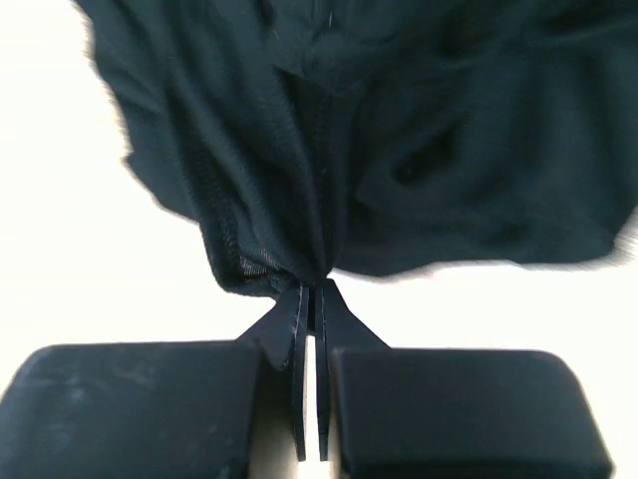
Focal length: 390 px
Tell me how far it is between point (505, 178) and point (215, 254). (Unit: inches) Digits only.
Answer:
4.3
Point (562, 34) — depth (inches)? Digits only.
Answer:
4.7
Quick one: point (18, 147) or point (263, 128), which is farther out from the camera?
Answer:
point (18, 147)
